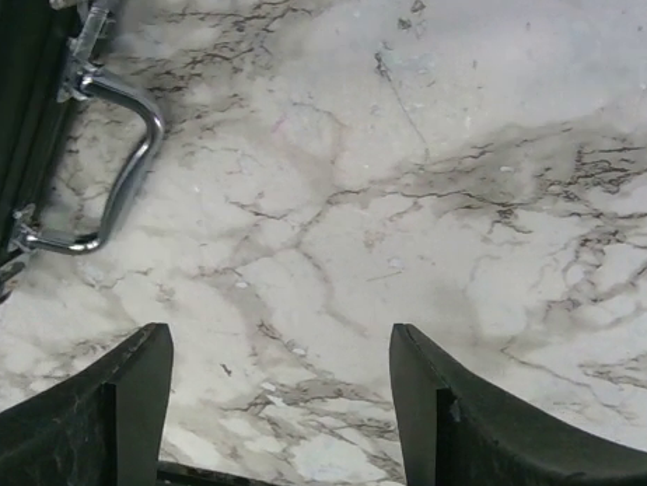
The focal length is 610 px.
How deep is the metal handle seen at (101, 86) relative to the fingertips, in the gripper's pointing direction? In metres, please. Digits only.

0.125

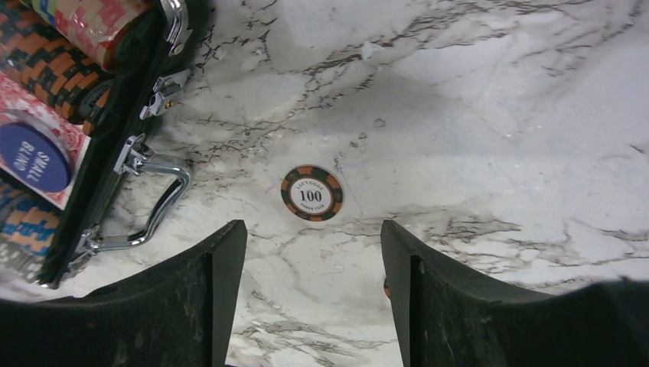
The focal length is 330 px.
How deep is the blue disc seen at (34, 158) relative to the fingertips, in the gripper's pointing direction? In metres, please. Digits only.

0.062

